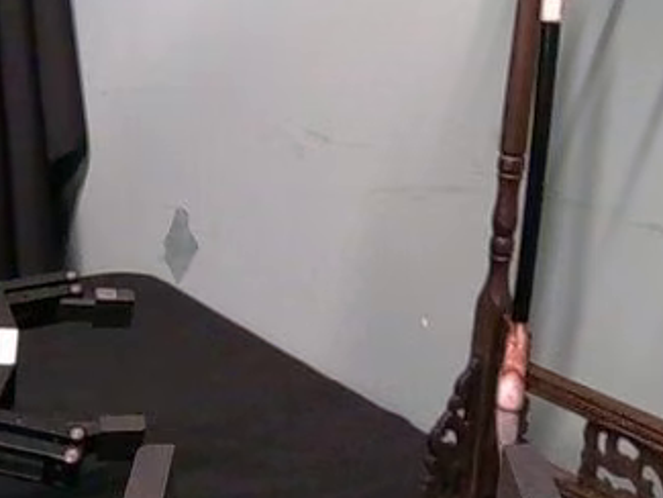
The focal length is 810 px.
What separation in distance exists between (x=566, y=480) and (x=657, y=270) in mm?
111

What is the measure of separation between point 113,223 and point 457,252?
536 millimetres

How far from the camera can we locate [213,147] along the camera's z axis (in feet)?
2.377

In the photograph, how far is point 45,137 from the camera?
0.946 meters

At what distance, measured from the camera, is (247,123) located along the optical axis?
26.50 inches

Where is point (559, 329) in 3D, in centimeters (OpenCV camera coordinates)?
(12.6, 4.4, 45.2)

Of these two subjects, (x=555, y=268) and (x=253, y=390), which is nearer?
(x=555, y=268)

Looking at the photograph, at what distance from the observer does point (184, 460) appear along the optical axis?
49.5 centimetres

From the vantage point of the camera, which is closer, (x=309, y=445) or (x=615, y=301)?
(x=615, y=301)

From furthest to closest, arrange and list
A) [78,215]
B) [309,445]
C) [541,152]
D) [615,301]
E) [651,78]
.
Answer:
[78,215], [309,445], [615,301], [651,78], [541,152]

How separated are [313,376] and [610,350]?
256 millimetres

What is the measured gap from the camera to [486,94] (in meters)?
0.471

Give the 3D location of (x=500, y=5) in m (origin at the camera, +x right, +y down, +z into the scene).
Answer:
(0.096, -0.139, 0.454)

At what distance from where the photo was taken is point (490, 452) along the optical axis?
408 mm

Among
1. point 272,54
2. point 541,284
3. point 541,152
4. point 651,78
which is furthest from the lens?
point 272,54

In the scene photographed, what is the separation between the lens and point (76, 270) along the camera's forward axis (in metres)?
1.037

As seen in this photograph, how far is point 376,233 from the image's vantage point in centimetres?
56.5

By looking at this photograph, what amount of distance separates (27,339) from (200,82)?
0.892 ft

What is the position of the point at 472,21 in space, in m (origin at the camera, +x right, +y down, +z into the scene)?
(0.083, -0.134, 0.471)

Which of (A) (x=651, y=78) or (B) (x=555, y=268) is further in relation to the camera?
(B) (x=555, y=268)

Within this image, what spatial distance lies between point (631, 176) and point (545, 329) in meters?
0.103

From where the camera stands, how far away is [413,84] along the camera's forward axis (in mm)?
516
